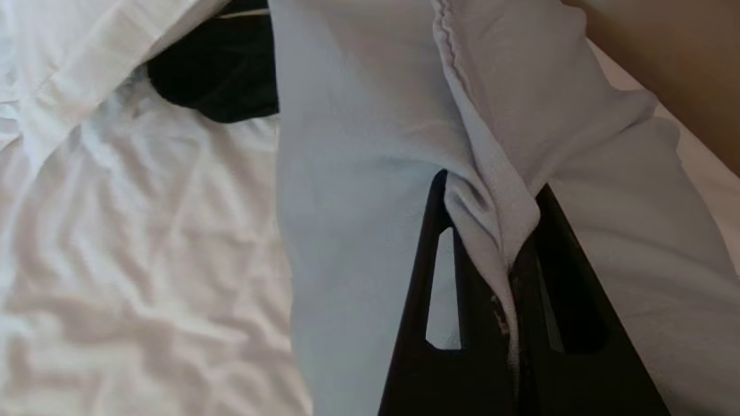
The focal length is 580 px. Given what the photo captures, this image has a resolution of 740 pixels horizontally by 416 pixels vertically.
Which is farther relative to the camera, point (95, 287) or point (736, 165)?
point (95, 287)

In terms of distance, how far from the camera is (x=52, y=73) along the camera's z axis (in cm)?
58.2

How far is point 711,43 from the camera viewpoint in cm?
47.8

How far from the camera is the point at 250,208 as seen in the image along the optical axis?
1.986 ft

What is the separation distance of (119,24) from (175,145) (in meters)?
0.146

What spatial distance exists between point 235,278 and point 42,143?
0.230 metres

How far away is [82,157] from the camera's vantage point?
691 millimetres

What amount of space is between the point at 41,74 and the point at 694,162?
2.072 ft

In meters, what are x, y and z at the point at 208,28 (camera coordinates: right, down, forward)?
(-0.175, -0.198, 0.653)

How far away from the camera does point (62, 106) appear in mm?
588

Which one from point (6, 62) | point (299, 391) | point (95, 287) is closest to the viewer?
point (299, 391)

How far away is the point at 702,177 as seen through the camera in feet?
1.642

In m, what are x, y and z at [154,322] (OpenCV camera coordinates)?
(-0.198, 0.107, 0.565)

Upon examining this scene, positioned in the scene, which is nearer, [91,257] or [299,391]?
[299,391]

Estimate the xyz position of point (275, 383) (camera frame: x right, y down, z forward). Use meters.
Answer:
(-0.080, 0.151, 0.509)

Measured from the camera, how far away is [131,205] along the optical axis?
2.104 ft

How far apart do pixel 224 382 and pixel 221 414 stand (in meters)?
0.027

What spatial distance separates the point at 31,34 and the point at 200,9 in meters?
0.157

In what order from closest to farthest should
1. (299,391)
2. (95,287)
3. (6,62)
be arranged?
(299,391) → (95,287) → (6,62)

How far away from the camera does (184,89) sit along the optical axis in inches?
25.85

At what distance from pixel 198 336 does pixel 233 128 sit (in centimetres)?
23.8

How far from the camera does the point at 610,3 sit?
572 millimetres

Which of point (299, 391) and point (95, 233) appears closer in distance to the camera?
point (299, 391)
